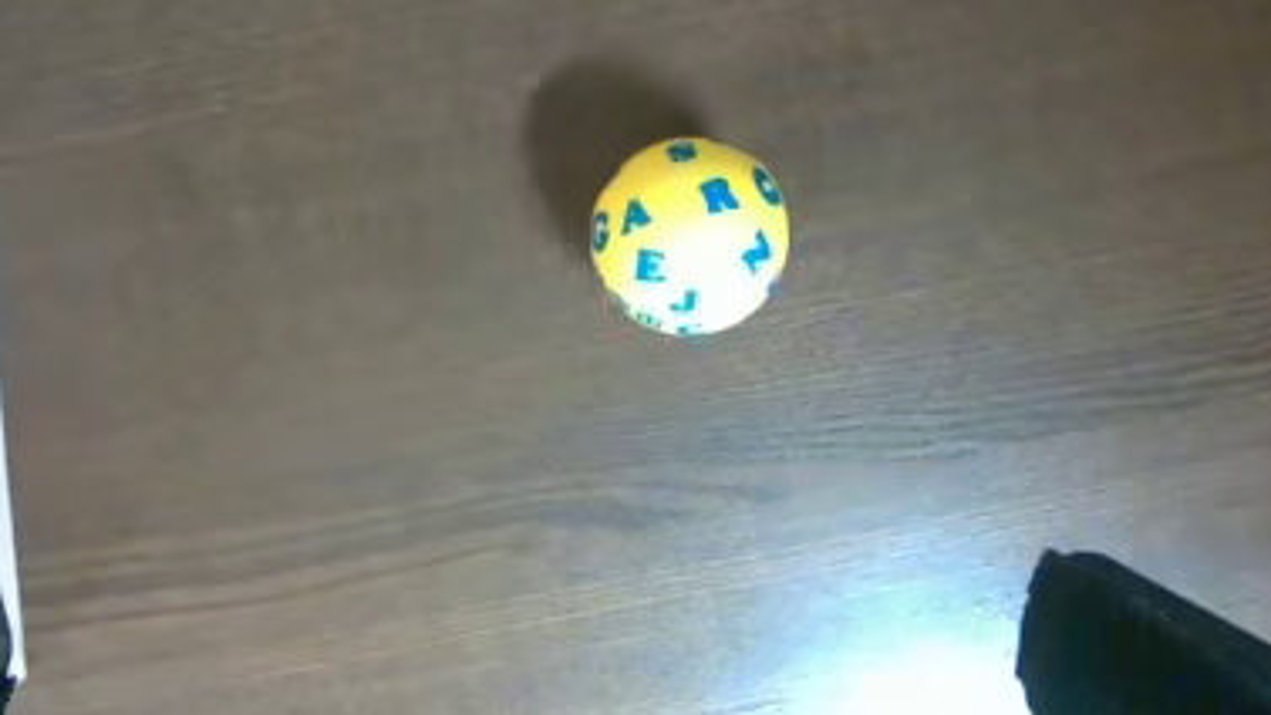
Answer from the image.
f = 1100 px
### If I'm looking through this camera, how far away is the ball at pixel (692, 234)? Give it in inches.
13.5 inches

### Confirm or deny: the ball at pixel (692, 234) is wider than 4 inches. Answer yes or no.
No

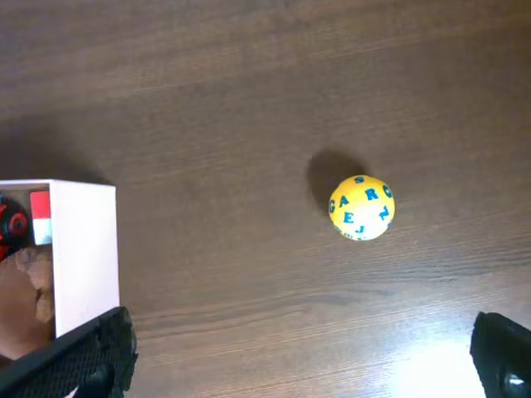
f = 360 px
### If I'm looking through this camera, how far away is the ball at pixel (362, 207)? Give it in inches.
13.5 inches

